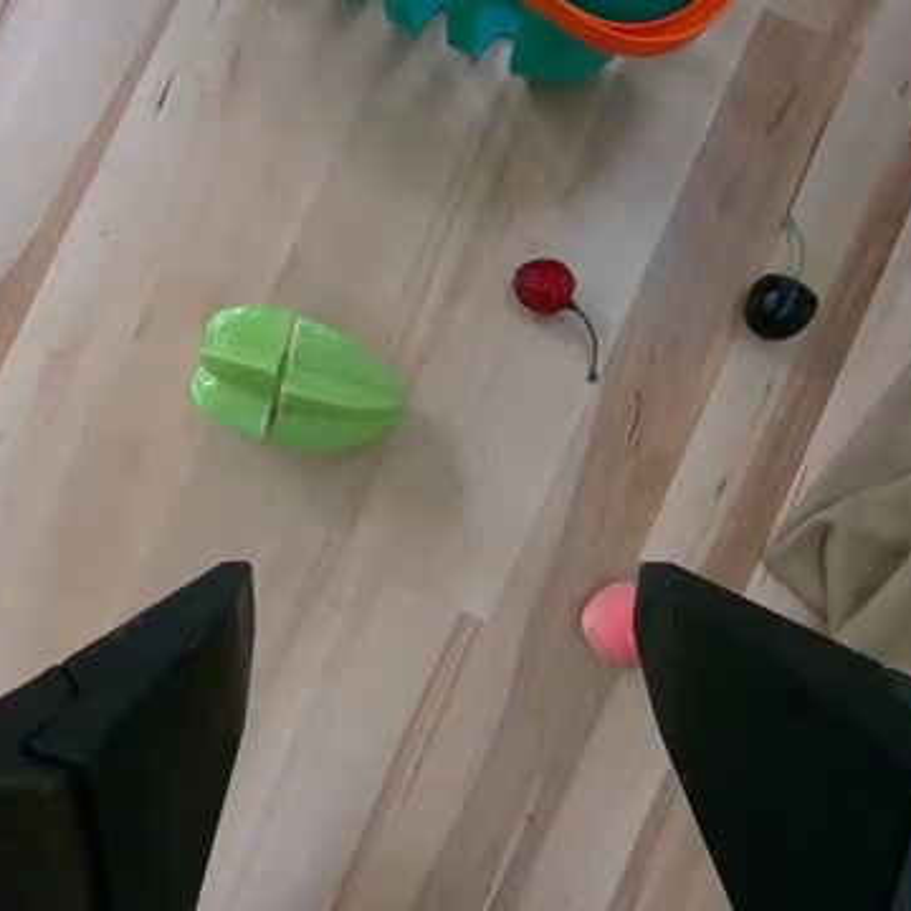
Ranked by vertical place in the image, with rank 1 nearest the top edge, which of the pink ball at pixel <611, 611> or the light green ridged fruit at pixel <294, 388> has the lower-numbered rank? The light green ridged fruit
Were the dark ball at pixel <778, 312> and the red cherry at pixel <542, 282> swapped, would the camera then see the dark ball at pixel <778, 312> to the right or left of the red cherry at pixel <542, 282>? Left
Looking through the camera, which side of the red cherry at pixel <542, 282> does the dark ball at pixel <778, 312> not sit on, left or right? Left
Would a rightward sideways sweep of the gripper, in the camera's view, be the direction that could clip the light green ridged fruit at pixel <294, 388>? No
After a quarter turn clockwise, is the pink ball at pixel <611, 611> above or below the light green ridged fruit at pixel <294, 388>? Below
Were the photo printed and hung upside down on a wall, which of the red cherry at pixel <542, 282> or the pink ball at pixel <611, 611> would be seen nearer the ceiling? The pink ball
